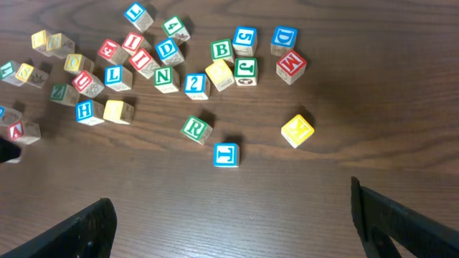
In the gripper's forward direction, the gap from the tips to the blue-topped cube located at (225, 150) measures twenty centimetres.
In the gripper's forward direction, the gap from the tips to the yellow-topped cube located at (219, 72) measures twenty-seven centimetres.
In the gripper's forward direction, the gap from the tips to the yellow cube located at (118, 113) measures twenty-six centimetres.
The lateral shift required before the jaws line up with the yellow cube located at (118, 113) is seventeen centimetres left.
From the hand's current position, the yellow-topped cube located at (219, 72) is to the left.
